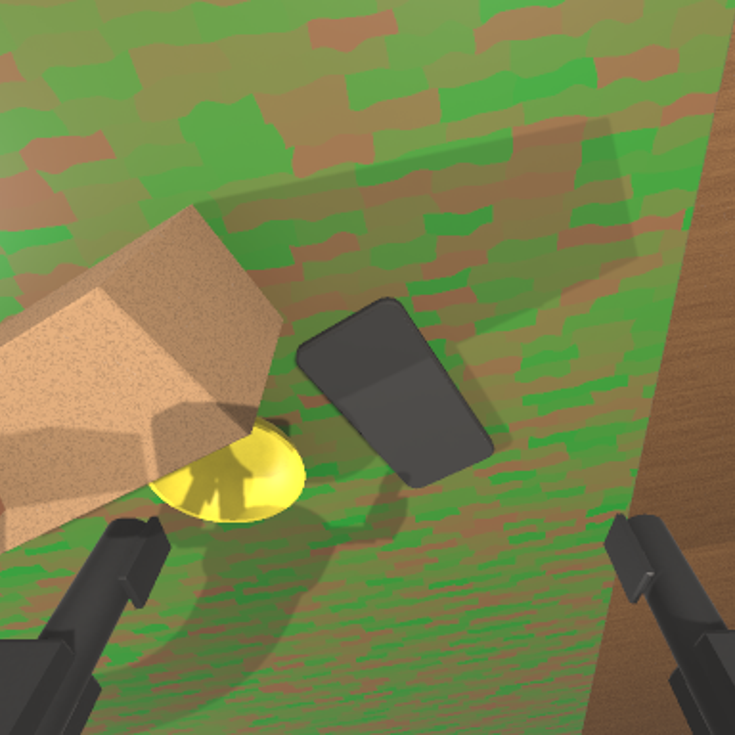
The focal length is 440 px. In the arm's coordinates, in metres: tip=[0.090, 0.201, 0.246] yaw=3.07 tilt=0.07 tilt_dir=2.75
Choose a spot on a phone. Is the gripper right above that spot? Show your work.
Phone: pixel (395, 393)
Going straight down, the gripper lands at: (371, 271)
Error right in the picture ≈ 0.013 m
Error up in the picture ≈ -0.078 m
Picture right, in the arm's axes = (cos(yaw), sin(yaw)) = (cos(3.07), sin(3.07)) = (-0.997, 0.072)
Picture up, in the arm's axes = (-sin(yaw), cos(yaw)) = (-0.072, -0.997)
Move = error right · picture right + error up · picture up = 0.013 · (-0.997, 0.072) + (-0.078) · (-0.072, -0.997) = (-0.007, 0.079) m
Goal = tip + move = (0.090, 0.201) + (-0.007, 0.079) = (0.083, 0.280) m
Length of the move = √((-0.007)² + 0.079²) = 0.079 m
Lined up (within 0.02 m)? 0.079 ≥ 0.02, so no
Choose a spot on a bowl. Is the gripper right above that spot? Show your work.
Bowl: pixel (238, 479)
Going straight down, the gripper lands at: (371, 271)
Error right in the picture ≈ -0.099 m
Error up in the picture ≈ -0.153 m
Picture right, in the arm's axes = (cos(yaw), sin(yaw)) = (cos(3.07), sin(3.07)) = (-0.997, 0.072)
Picture up, in the arm's axes = (-sin(yaw), cos(yaw)) = (-0.072, -0.997)
Move = error right · picture right + error up · picture up = -0.099 · (-0.997, 0.072) + (-0.153) · (-0.072, -0.997) = (0.110, 0.145) m
Goal = tip + move = (0.090, 0.201) + (0.110, 0.145) = (0.200, 0.346) m
Length of the move = √(0.110² + 0.145²) = 0.182 m
Lined up (within 0.02 m)? 0.182 ≥ 0.02, so no
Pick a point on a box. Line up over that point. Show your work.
Box: pixel (104, 381)
Going straight down, the gripper lands at: (371, 271)
Error right in the picture ≈ -0.096 m
Error up in the picture ≈ 0.001 m
Picture right, in the arm's axes = (cos(yaw), sin(yaw)) = (cos(3.07), sin(3.07)) = (-0.997, 0.072)
Picture up, in the arm's axes = (-sin(yaw), cos(yaw)) = (-0.072, -0.997)
Move = error right · picture right + error up · picture up = -0.096 · (-0.997, 0.072) + 0.001 · (-0.072, -0.997) = (0.096, -0.008) m
Goal = tip + move = (0.090, 0.201) + (0.096, -0.008) = (0.186, 0.193) m
Length of the move = √(0.096² + (-0.008)²) = 0.096 m
Lined up to begin with (within 0.02 m)? 0.096 ≥ 0.02, so no
